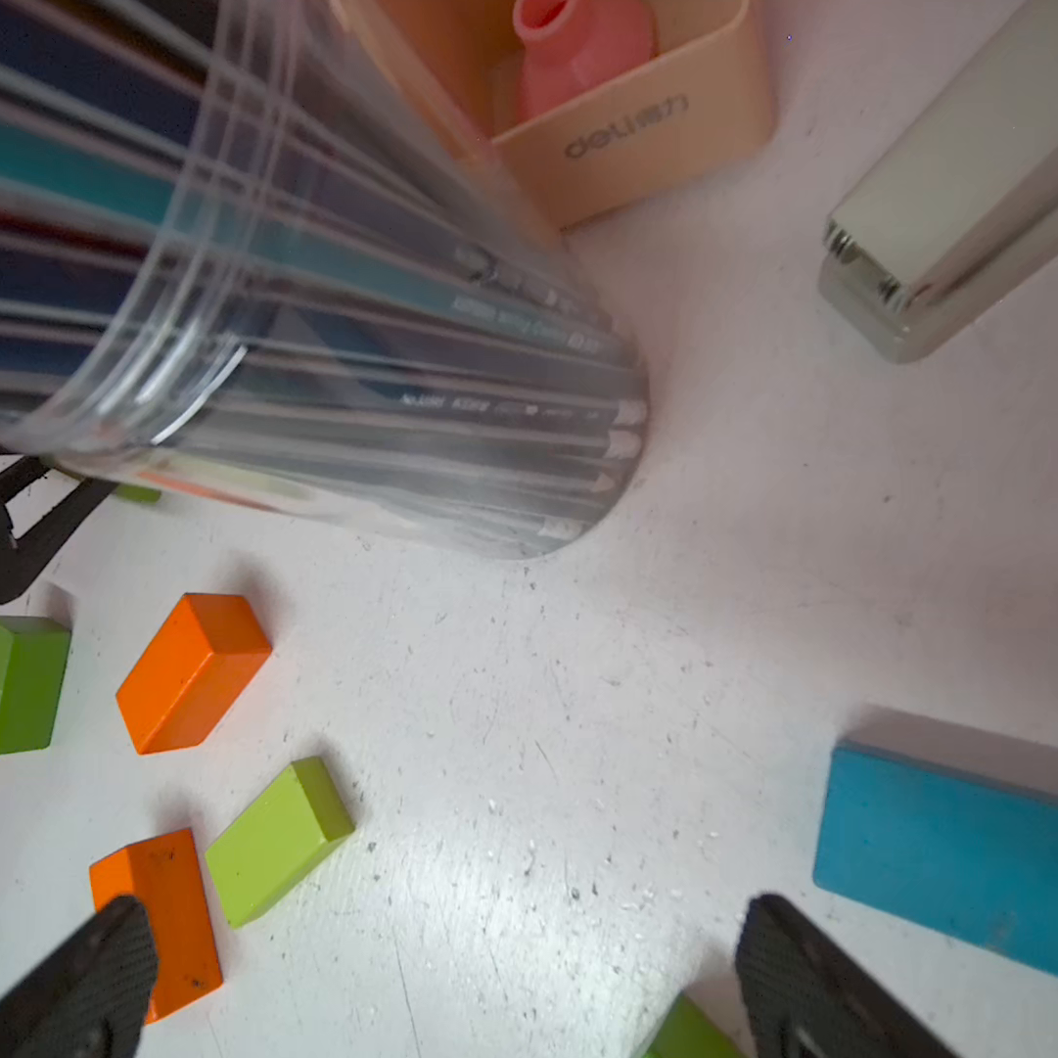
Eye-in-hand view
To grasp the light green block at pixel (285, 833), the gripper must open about 3.3 cm.
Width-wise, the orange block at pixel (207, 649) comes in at 3.9 cm.
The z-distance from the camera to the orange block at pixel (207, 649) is 24.5 cm.
